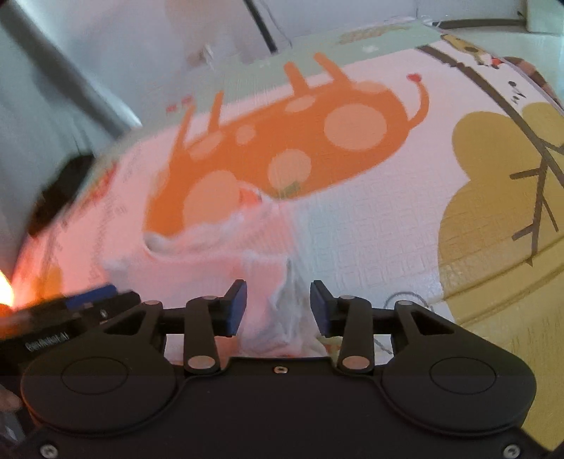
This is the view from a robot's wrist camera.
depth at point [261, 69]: 50 cm
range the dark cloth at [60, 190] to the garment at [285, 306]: 68 cm
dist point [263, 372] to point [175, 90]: 169 cm
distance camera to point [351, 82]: 32 cm
